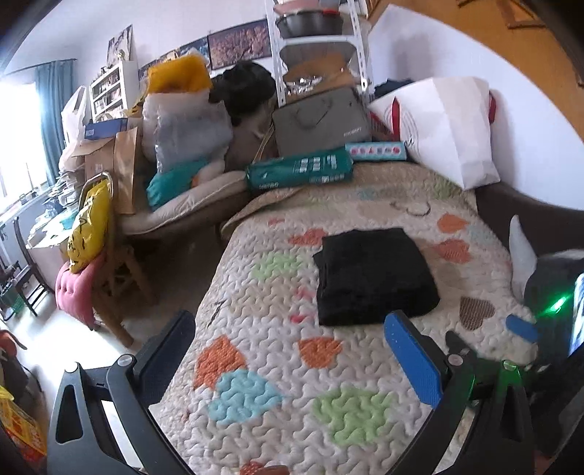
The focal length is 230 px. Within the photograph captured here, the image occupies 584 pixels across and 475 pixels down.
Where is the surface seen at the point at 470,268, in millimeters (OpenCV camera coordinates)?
(359, 44, 340)

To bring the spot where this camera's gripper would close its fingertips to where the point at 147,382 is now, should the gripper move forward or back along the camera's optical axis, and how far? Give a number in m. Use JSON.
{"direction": "back", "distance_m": 0.071}

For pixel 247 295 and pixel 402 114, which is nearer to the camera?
pixel 247 295

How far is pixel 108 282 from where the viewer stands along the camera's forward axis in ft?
2.136

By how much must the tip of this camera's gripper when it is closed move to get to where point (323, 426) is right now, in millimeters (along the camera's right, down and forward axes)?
(38, 169, 61)

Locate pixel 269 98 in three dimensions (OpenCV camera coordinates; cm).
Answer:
(-11.1, -79.0, 101.5)

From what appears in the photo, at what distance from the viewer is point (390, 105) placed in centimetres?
57.1

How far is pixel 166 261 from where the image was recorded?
1176 millimetres

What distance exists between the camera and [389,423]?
0.578ft

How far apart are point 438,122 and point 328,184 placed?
0.398 metres

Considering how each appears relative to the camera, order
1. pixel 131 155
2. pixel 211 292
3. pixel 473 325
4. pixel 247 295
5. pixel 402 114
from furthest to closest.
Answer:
1. pixel 131 155
2. pixel 402 114
3. pixel 211 292
4. pixel 247 295
5. pixel 473 325

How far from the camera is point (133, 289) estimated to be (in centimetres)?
89.8

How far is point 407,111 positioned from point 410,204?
0.297 m

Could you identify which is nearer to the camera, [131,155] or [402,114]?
[402,114]

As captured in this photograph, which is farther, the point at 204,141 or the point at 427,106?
the point at 204,141

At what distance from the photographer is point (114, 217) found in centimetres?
66.5

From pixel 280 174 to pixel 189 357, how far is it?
549 mm

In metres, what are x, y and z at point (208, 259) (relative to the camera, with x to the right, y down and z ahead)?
(-0.430, 0.073, 1.129)

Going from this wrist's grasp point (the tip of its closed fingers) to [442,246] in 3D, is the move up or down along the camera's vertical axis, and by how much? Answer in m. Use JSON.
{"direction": "up", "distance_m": 0.032}

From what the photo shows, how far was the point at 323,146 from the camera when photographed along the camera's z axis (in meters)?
0.783

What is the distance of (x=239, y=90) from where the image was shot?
91.2 cm

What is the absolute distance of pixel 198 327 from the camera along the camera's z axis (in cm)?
36.8

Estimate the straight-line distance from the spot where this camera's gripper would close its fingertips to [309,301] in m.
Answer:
0.238

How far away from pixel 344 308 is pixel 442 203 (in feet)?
1.588

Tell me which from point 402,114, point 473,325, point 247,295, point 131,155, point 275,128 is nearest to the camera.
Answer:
point 473,325

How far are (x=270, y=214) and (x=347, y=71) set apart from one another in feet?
2.531

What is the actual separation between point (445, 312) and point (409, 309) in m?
0.073
